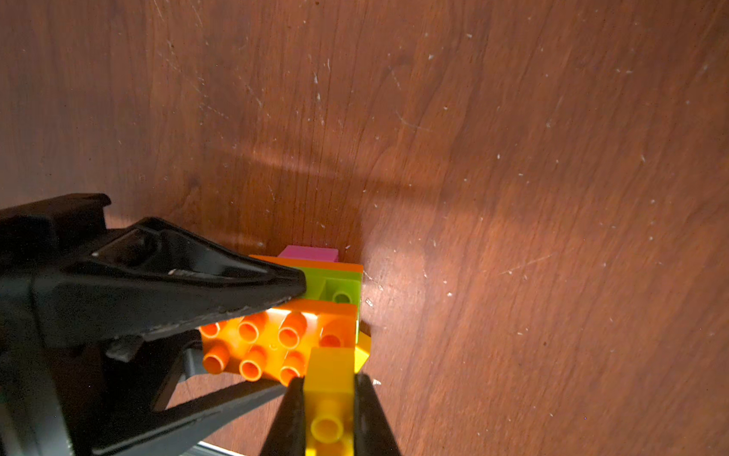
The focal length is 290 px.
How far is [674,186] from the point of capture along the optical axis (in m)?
0.150

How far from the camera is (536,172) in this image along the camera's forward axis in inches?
5.94

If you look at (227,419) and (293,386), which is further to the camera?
(227,419)

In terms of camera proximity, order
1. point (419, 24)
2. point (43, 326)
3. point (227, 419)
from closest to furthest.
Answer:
point (43, 326) → point (227, 419) → point (419, 24)

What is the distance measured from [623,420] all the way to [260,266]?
0.223 meters

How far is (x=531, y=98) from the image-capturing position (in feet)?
0.468

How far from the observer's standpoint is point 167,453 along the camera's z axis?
4.01 inches

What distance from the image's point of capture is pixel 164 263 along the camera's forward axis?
0.401 ft

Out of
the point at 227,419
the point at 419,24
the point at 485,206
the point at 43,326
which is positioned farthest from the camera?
the point at 485,206

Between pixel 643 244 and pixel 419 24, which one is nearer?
pixel 419 24

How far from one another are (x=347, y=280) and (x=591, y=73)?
0.137 metres

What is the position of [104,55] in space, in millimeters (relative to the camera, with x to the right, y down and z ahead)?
(-146, -90, 146)

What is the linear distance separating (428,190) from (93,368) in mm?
158

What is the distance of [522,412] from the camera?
190 mm

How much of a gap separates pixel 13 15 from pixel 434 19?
0.762 ft

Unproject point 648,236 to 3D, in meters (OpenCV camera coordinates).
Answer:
(0.135, 0.004, 0.156)

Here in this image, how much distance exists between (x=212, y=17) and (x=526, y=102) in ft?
0.518

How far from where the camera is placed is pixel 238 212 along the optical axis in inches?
6.52

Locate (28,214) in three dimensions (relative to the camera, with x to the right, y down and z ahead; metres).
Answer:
(-0.110, -0.004, 0.082)

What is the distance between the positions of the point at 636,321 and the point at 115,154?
30.6 cm

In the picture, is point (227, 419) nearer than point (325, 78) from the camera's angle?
Yes

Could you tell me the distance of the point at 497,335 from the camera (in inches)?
6.93

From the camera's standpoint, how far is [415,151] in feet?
0.496
